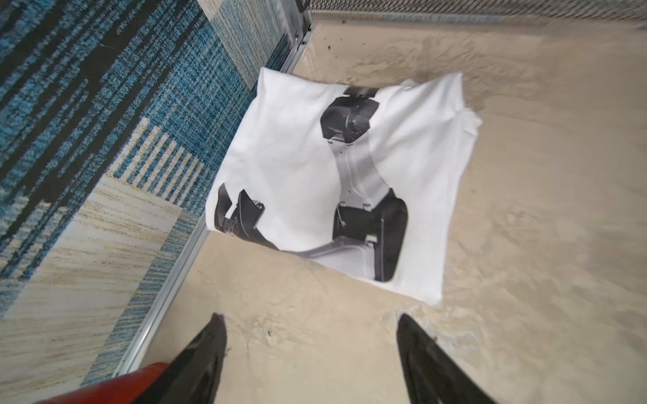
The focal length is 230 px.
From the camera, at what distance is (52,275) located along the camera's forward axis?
8.77 inches

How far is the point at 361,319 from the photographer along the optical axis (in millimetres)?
214

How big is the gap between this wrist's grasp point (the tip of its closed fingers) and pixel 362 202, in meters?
0.132

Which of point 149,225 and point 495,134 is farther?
point 149,225

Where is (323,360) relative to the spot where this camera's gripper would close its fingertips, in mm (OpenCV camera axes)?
(13, 93, 116)

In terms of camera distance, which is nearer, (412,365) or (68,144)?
(412,365)

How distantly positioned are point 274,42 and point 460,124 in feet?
1.116

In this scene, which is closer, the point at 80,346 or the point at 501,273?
the point at 501,273

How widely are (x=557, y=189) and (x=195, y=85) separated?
1.341 ft

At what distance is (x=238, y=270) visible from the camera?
26.5 cm

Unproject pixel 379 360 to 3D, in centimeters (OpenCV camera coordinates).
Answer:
(6.1, 13.6, 19.8)

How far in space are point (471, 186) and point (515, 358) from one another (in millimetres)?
138

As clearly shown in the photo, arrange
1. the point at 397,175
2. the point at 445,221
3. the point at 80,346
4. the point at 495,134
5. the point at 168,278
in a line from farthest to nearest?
the point at 168,278
the point at 80,346
the point at 495,134
the point at 397,175
the point at 445,221

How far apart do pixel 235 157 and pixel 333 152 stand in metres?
0.129

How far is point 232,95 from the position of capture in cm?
35.6

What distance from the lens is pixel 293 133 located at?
0.932 feet

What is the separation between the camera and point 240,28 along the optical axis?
13.10 inches

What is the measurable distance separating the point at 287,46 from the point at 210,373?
0.487 m

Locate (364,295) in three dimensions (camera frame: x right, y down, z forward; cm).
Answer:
(5.2, 9.1, 22.0)

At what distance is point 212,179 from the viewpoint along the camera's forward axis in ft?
1.212

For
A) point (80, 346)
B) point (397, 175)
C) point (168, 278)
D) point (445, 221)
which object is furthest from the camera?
point (168, 278)

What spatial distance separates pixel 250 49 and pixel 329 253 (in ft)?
1.087

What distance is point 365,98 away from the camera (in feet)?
0.862

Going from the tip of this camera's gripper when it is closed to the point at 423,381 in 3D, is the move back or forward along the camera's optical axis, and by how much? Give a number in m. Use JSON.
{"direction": "back", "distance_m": 0.018}

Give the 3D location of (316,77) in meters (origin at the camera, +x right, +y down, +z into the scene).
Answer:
(0.009, -0.165, 0.340)

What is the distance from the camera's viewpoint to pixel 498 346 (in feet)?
0.591

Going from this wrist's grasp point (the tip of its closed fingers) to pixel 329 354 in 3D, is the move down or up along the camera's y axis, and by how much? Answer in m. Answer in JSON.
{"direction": "down", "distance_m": 0.088}
